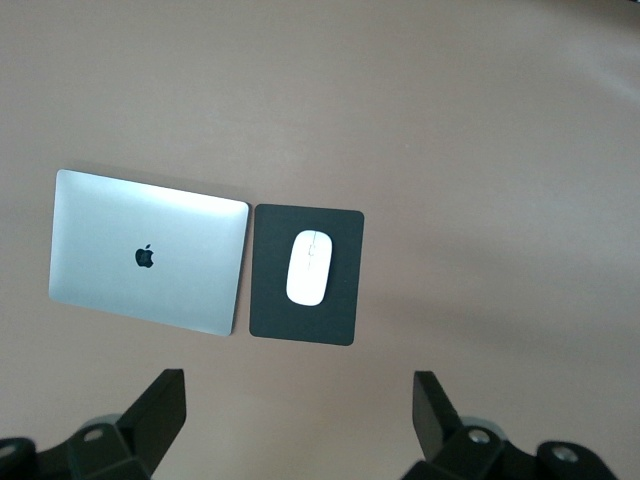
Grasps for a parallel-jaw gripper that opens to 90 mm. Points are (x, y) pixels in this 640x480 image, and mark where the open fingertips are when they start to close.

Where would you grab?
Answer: [[283, 263], [336, 270]]

